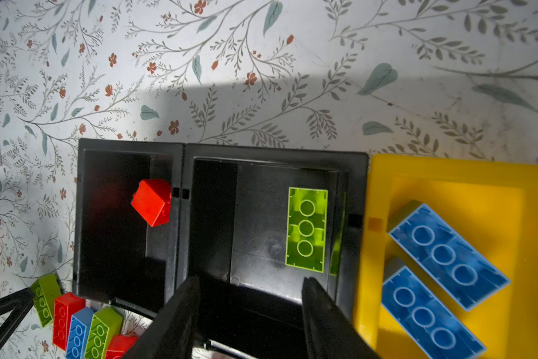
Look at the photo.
- gripper advance to level with the yellow plastic bin at (494,199): 64 millimetres
- the black rectangular plastic bin at (222,239) L/R of the gripper: Left
- side offset from the gripper to the green lego at (307,201): Right: 45 millimetres
- the yellow plastic bin at (494,199) left/right of gripper: Right
- end effector to the black rectangular plastic bin at (222,239) axial: 87 millimetres
- forward distance from the fingertips along the tool axis to the green lego at (307,201): 83 millimetres
